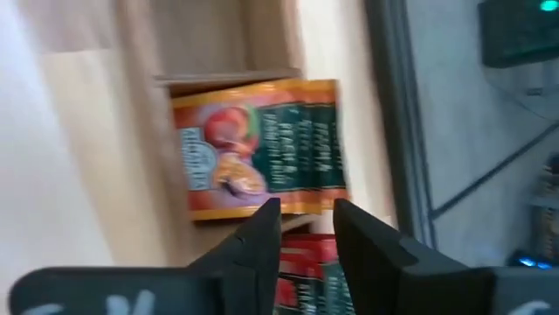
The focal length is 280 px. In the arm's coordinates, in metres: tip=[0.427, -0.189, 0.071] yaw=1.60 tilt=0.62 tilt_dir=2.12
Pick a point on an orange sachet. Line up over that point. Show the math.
Orange sachet: at (258, 149)
Going straight down, the gripper lands at: (262, 192)
Gap right in the picture ≈ -0.002 m
Gap up in the picture ≈ 0.022 m
Picture right, in the arm's axes = (cos(yaw), sin(yaw)) = (cos(1.60), sin(1.60)) = (-0.029, 1.000)
Picture up, in the arm's axes = (-sin(yaw), cos(yaw)) = (-1.000, -0.029)
Move = gap right * picture right + gap up * picture up = -0.002 * (-0.029, 1.000) + 0.022 * (-1.000, -0.029) = (-0.022, -0.003) m
Goal = tip + move = (0.427, -0.189) + (-0.022, -0.003) = (0.405, -0.192) m
Distance to move = sqrt((-0.022)^2 + (-0.003)^2) = 0.022 m
Lined up before the move (within 0.02 m)? 0.022 >= 0.02, so no
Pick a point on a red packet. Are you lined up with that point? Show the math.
Red packet: at (301, 271)
Going straight down, the gripper lands at: (262, 192)
Gap right in the picture ≈ 0.010 m
Gap up in the picture ≈ -0.034 m
Picture right, in the arm's axes = (cos(yaw), sin(yaw)) = (cos(1.60), sin(1.60)) = (-0.029, 1.000)
Picture up, in the arm's axes = (-sin(yaw), cos(yaw)) = (-1.000, -0.029)
Move = gap right * picture right + gap up * picture up = 0.010 * (-0.029, 1.000) + (-0.034) * (-1.000, -0.029) = (0.034, 0.011) m
Goal = tip + move = (0.427, -0.189) + (0.034, 0.011) = (0.461, -0.178) m
Distance to move = sqrt(0.034^2 + 0.011^2) = 0.036 m
Lined up (within 0.02 m)? 0.036 >= 0.02, so no
